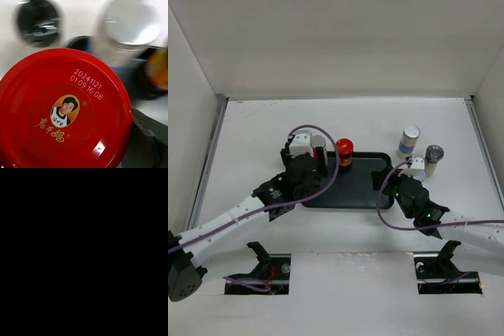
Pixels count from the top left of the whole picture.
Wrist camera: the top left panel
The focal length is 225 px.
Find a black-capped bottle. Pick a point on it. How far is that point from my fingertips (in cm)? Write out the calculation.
Where the fingertips would meet: pixel (62, 104), depth ≈ 14.9 cm
Black-capped bottle: pixel (38, 24), depth ≈ 25.3 cm
Ahead = object depth − fingertip depth = 25.3 − 14.9 = 10.4 cm
Right of the fingertips ≈ -3.0 cm
Down from the fingertips ≈ -7.8 cm
Distance = √(ahead² + right² + down²) = √(10.4² + (-3.0)² + (-7.8)²) = 13.3 cm
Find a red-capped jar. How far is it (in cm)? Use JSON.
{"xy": [60, 119], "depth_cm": 9.9}
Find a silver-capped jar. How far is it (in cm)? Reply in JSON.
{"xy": [125, 24], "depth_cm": 22.5}
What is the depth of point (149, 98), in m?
0.364
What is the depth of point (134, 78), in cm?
37.1
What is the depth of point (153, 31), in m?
0.229
